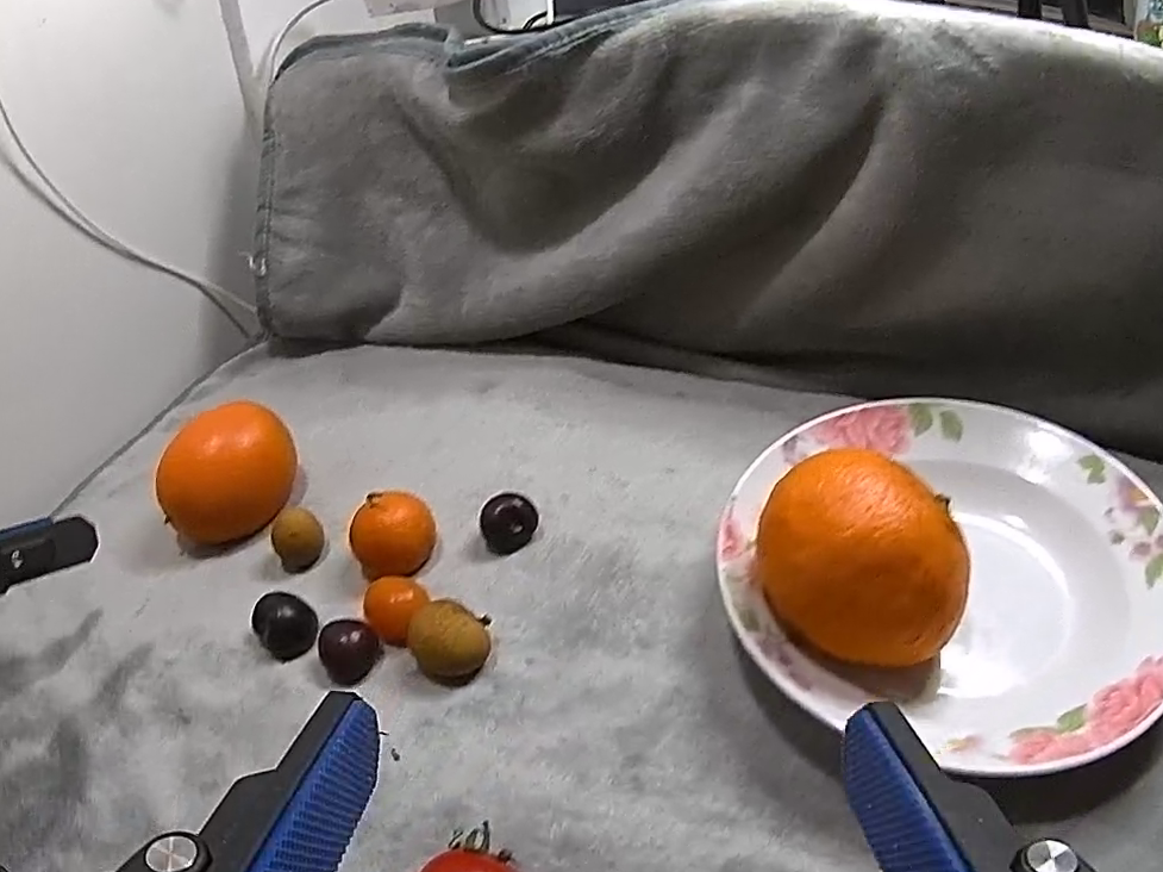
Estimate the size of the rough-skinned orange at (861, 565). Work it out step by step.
True size ≈ 6.5 cm
Edge pixels: (849, 667), (876, 451)
Size in the image = √((876 - 849)² + (667 - 451)²) = 218 px
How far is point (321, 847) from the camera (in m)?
0.089
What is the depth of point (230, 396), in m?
0.441
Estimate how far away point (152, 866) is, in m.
0.067
